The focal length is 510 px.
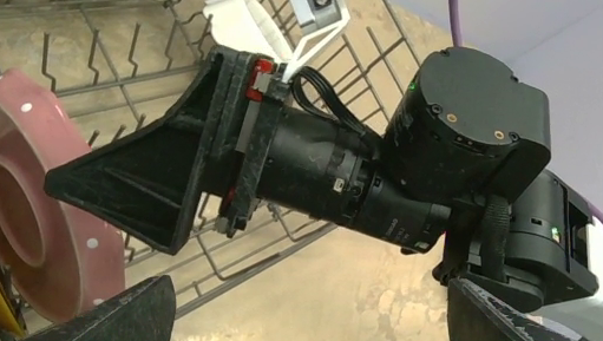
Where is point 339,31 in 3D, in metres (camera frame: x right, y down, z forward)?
(0.020, -0.073, 0.272)

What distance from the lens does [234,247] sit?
0.622 metres

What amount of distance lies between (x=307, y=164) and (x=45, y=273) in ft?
0.744

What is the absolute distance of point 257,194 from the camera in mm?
280

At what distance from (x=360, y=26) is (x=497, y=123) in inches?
29.24

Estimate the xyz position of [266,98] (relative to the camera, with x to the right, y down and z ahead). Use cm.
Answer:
(-1.6, -3.3, 24.0)

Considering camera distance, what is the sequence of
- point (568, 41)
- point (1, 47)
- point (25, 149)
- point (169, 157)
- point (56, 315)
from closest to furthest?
point (169, 157)
point (25, 149)
point (56, 315)
point (1, 47)
point (568, 41)

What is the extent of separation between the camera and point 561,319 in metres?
0.313

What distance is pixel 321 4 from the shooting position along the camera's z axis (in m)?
0.268

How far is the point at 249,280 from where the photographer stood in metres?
0.623

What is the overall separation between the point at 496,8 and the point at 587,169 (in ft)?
1.234

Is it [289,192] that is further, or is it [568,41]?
[568,41]

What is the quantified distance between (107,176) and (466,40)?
1.023 m

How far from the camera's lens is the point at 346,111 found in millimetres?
284

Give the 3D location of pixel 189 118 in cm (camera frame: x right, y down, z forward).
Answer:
(-5.3, -2.4, 24.9)

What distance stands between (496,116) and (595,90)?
0.951 meters

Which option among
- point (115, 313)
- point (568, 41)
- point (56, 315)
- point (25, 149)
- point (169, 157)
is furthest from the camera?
point (568, 41)

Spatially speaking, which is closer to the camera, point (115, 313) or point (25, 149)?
point (115, 313)

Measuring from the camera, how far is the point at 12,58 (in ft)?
1.796

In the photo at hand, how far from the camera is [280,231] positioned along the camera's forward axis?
26.28 inches

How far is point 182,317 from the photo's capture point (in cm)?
55.8

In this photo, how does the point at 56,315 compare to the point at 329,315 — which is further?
the point at 329,315

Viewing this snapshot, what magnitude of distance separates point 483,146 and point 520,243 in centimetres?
8.2
